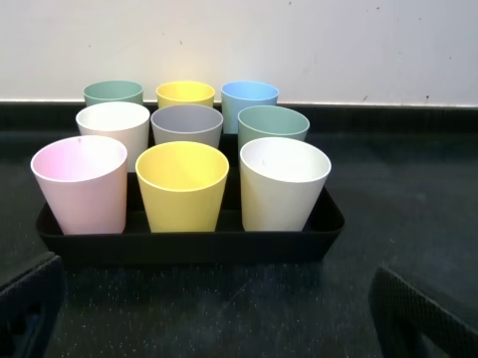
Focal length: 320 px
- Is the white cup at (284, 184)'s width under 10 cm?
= Yes
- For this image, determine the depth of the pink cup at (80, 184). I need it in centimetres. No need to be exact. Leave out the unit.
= 25
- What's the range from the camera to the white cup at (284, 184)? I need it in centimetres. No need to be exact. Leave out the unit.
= 25
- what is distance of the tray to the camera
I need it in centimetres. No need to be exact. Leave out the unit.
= 27
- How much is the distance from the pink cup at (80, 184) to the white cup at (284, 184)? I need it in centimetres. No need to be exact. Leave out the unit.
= 16
